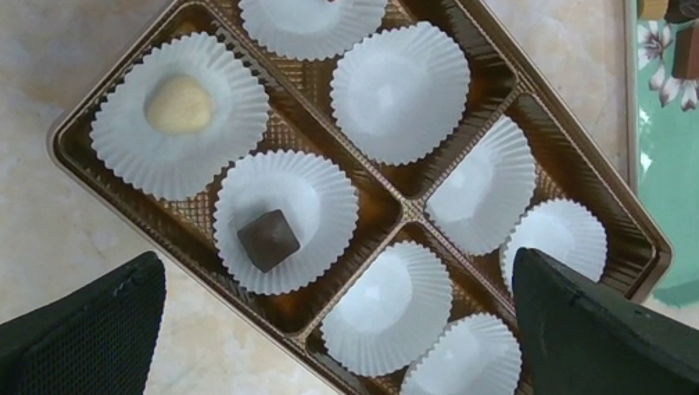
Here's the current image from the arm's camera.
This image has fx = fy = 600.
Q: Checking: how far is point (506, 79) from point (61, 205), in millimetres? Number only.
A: 250
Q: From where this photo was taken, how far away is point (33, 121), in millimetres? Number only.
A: 299
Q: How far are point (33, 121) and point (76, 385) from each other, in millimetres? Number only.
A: 242
